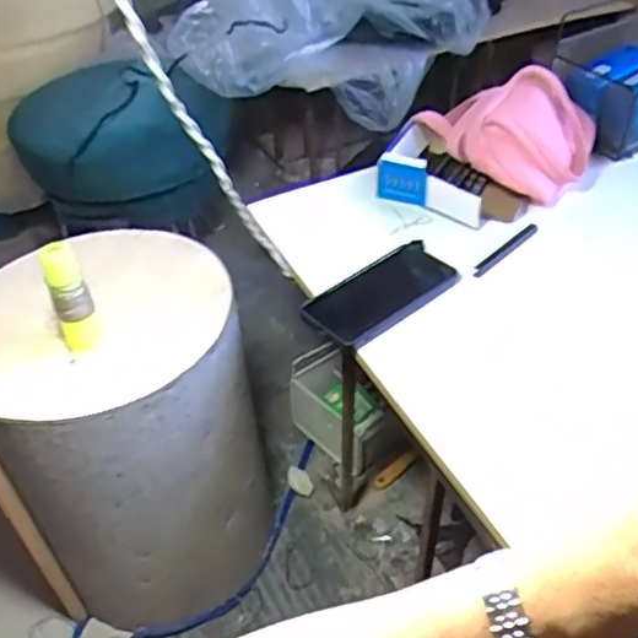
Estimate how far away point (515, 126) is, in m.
0.753
